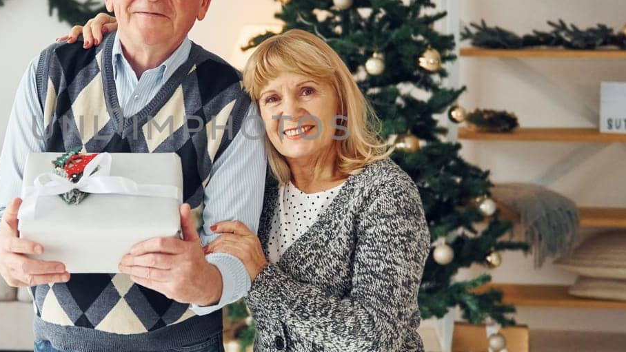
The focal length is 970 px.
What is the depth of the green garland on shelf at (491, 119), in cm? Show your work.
Opposite edges: (464, 118), (519, 123)
Actual size: about 23.9 cm
Apparent size = sqrt((519 - 464)^2 + (123 - 118)^2) = 55 px
Distance from the camera = focal length * actual size / apparent size = 970 * 23.9 / 55 = 421.5 cm
